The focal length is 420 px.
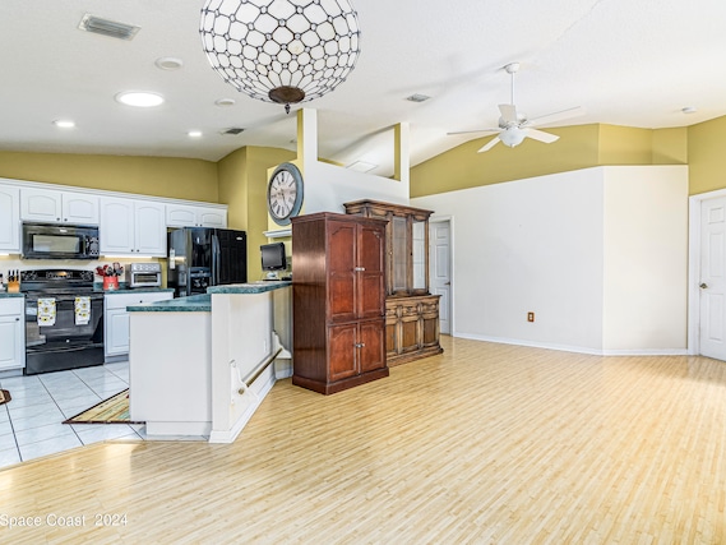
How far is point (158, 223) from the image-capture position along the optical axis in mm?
5528

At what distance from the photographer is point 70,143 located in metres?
4.70

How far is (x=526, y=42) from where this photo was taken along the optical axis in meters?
3.42

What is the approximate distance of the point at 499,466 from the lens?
8.02ft

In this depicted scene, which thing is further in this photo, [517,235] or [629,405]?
[517,235]

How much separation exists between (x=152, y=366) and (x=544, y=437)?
2.67 m

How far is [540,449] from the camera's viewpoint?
2670mm

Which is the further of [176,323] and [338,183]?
[338,183]

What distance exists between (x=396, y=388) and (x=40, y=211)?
4360 mm

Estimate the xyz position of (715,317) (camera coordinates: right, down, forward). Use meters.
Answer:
(4.29, 0.54, 5.22)

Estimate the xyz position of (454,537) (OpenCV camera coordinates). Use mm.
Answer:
(389, 1126, 1799)

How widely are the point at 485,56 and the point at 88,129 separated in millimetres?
3952

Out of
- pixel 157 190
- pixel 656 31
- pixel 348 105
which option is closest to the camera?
pixel 656 31

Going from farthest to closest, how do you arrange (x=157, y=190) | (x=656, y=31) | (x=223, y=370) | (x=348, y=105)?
(x=157, y=190)
(x=348, y=105)
(x=656, y=31)
(x=223, y=370)

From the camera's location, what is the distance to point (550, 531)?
6.06 ft

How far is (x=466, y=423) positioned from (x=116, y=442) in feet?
7.85

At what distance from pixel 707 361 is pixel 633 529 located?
4.34 meters

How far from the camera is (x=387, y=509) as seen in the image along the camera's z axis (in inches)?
78.7

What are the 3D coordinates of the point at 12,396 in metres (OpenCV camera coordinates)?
(-3.08, 1.09, 3.65)

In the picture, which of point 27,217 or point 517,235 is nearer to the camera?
point 27,217

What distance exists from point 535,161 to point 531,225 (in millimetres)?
911

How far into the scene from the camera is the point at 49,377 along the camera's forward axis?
171 inches

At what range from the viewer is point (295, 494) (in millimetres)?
2123
